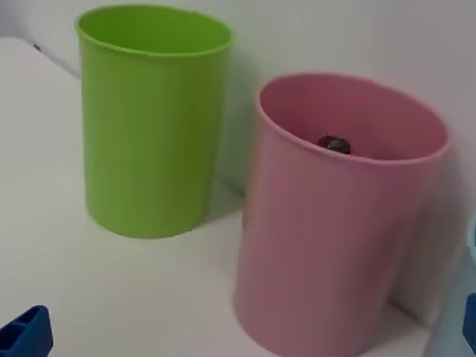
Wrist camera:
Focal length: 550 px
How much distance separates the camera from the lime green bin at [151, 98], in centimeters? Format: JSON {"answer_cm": 52.6}
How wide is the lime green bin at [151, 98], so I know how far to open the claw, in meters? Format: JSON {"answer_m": 0.144}
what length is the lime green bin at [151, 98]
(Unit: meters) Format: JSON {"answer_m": 0.264}
